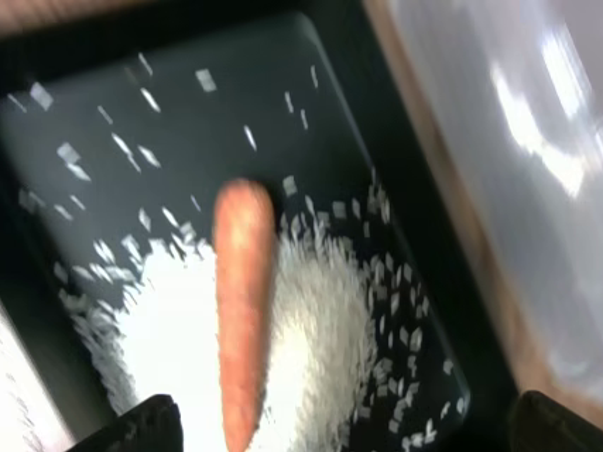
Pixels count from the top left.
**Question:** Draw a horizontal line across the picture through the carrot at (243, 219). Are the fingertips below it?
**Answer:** yes

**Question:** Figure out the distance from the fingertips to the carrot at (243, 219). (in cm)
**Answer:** 12.6 cm

